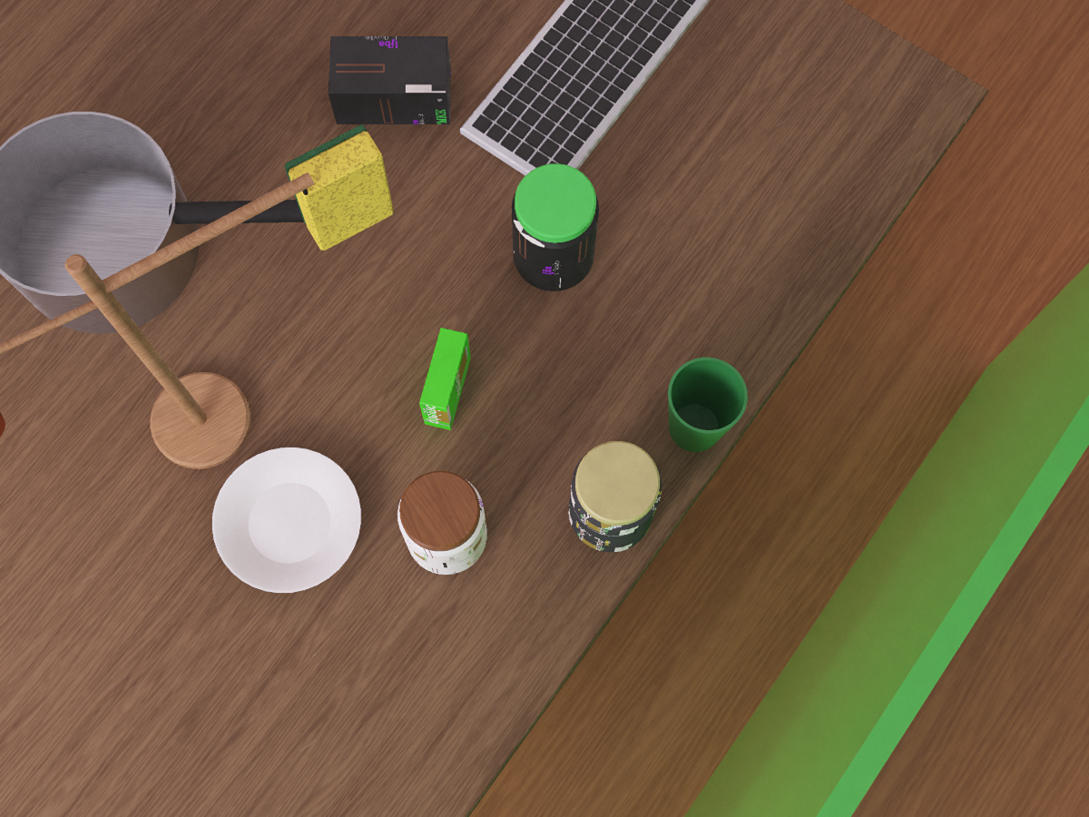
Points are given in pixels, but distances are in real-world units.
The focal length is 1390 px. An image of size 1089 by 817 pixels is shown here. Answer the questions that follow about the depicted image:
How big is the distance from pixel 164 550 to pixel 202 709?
6.43 inches

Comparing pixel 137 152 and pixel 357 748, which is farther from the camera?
pixel 137 152

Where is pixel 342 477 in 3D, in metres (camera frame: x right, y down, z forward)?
(-0.203, 0.069, 1.399)

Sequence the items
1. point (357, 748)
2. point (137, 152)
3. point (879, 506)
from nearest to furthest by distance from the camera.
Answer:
1. point (357, 748)
2. point (137, 152)
3. point (879, 506)

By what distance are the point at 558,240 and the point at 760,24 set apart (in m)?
0.42

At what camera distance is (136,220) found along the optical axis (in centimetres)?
149.5

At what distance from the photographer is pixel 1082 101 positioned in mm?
2242

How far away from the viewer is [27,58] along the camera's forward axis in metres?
1.55

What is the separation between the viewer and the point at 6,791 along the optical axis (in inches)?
52.24

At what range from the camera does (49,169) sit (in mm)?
1476

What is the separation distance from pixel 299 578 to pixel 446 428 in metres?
0.21

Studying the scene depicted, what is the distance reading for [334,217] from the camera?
119.2cm

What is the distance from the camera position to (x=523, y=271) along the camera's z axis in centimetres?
146.0

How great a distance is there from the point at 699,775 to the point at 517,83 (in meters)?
0.98

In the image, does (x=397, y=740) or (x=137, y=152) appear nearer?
(x=397, y=740)

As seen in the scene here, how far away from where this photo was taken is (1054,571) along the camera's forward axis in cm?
201.9

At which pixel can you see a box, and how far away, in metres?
(390, 80), 1.474 metres

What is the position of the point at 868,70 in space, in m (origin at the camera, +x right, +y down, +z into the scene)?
(0.363, -0.378, 1.561)
